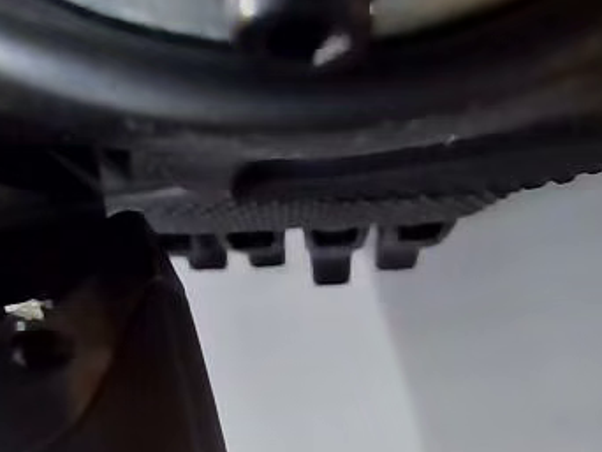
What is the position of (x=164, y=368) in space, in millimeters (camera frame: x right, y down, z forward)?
(-18, 19, 67)

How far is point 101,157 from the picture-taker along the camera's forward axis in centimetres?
7.1

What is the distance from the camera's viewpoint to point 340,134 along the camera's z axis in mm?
64

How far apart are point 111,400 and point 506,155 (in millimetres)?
58

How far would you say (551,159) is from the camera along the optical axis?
0.250 feet

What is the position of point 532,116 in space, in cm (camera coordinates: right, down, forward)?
(2.7, -1.2, 6.8)

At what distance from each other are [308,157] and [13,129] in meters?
0.037

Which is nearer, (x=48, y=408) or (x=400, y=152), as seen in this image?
(x=48, y=408)

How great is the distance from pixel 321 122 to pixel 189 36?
0.017m

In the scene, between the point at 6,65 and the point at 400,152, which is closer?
the point at 6,65

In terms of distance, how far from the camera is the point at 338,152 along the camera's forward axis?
0.068 metres

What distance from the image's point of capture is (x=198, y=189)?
3.04 inches

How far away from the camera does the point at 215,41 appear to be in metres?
0.059

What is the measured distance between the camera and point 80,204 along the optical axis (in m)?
0.071

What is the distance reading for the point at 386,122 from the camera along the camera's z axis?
0.211 ft

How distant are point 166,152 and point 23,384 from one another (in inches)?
1.25

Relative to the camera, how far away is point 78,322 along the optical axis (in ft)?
0.193

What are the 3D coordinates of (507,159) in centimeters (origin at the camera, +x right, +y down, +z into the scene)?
(2.7, -0.8, 7.5)

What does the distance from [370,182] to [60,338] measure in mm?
47

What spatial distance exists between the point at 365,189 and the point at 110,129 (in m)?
0.038
